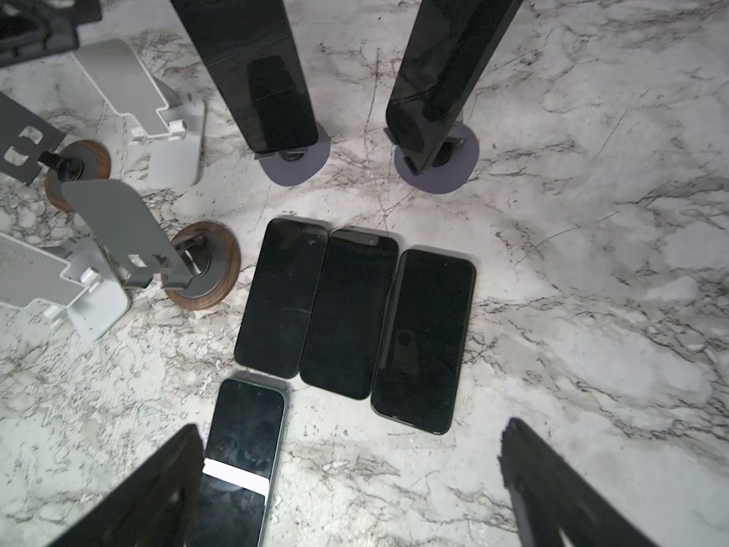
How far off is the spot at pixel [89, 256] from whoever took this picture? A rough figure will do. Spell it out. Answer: thirty-four centimetres
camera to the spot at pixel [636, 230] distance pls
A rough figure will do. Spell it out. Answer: thirty centimetres
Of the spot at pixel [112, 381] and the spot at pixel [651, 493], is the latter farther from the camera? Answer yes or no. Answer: no
